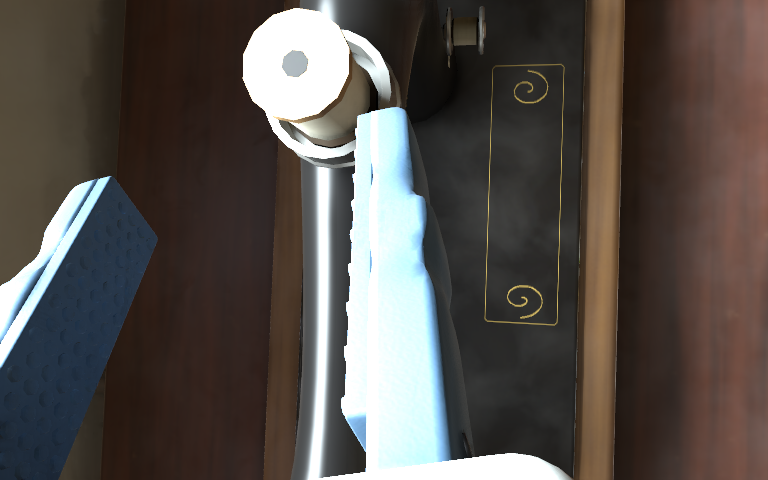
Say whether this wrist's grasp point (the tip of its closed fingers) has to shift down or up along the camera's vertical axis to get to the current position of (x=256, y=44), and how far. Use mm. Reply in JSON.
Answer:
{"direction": "up", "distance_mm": 36}

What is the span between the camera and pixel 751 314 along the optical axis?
38.9 centimetres

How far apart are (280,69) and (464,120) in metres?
0.225

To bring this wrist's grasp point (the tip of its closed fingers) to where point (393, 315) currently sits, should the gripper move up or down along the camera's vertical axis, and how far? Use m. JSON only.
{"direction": "down", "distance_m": 0.031}

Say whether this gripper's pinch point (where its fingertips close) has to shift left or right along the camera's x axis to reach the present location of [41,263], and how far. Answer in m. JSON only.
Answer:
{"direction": "left", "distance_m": 0.067}

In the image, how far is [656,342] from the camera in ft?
1.309

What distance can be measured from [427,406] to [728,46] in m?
0.432

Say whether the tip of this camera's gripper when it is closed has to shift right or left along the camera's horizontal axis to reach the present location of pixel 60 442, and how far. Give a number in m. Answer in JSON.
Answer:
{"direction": "left", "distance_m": 0.056}

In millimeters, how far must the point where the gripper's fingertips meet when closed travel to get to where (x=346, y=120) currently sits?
50

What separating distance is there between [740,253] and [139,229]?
1.292 feet

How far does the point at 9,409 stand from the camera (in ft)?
0.318

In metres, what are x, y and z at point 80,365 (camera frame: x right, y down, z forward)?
(-0.061, 0.025, 0.115)

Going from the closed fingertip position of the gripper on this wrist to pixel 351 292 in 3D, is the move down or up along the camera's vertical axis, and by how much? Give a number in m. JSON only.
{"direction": "down", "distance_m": 0.028}

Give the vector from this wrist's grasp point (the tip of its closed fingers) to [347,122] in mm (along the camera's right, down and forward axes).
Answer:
(-8, -17, 48)

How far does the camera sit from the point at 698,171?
0.398 m

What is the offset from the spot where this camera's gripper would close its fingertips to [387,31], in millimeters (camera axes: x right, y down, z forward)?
(5, -56, 73)

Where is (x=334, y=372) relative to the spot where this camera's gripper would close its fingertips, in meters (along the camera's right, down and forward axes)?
(-0.014, 0.069, 0.073)

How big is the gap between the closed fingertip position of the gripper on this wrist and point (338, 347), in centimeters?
9.5

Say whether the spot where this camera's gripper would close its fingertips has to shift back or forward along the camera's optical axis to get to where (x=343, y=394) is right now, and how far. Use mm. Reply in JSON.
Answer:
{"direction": "forward", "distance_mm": 73}

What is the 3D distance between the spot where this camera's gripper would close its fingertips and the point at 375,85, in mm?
73
